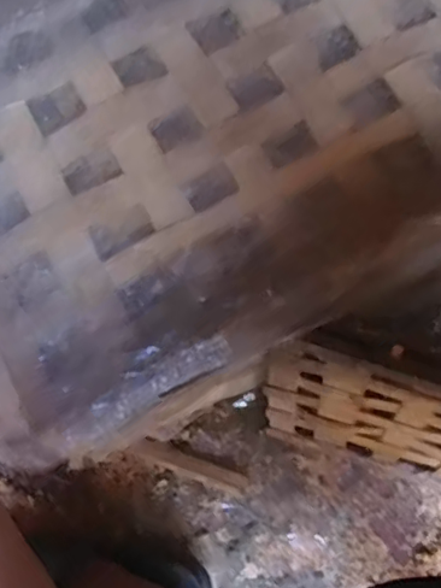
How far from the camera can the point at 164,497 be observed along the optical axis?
2.620 feet

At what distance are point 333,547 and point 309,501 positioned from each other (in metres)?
0.06

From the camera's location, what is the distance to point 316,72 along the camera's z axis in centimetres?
53.2

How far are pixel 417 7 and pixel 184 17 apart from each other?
0.18 meters

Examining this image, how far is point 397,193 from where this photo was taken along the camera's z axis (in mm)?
502

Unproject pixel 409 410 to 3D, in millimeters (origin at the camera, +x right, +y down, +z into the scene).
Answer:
(169, 106, 597)

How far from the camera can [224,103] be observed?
0.53 metres

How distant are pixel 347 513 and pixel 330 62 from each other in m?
0.51

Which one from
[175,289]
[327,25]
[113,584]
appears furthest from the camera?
[113,584]

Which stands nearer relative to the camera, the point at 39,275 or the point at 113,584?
the point at 39,275

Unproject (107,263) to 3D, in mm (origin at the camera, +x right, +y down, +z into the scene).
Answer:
(-83, -20, 501)

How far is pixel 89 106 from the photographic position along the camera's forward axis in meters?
0.54

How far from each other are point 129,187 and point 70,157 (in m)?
0.05

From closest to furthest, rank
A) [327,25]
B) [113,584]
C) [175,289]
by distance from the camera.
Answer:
[175,289] → [327,25] → [113,584]

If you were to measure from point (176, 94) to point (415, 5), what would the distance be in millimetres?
202

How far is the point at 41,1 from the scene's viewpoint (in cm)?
55.0

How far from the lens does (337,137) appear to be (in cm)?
52.0

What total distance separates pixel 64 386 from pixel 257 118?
24.6cm

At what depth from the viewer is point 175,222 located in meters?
0.51

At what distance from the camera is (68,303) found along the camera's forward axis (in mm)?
493

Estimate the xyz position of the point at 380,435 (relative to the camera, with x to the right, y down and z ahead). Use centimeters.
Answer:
(16.7, 15.0, 69.7)

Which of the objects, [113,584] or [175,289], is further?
[113,584]
